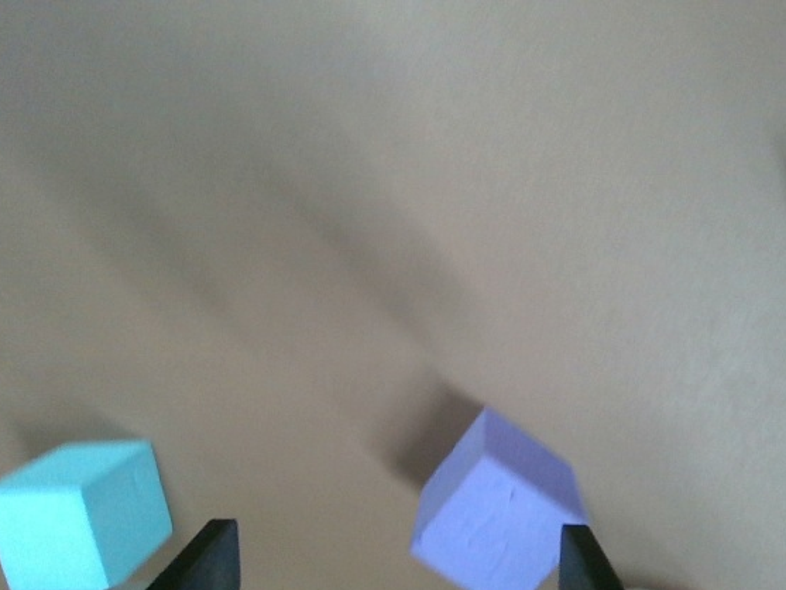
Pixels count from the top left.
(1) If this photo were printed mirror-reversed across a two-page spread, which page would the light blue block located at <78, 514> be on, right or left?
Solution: Right
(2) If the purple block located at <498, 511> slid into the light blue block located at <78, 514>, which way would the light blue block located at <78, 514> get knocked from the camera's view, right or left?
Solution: Left
